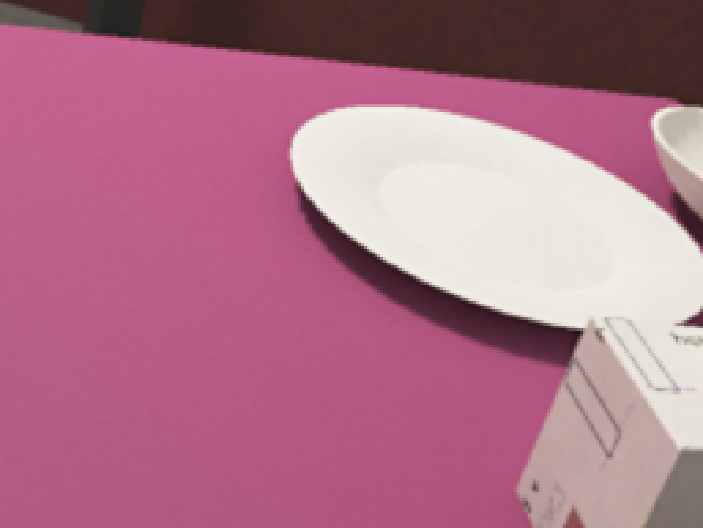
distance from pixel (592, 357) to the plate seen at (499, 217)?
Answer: Around 0.224 m, point to point.
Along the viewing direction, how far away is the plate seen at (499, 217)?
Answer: 0.556 m, roughly.
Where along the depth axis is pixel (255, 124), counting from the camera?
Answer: Depth: 0.583 m.
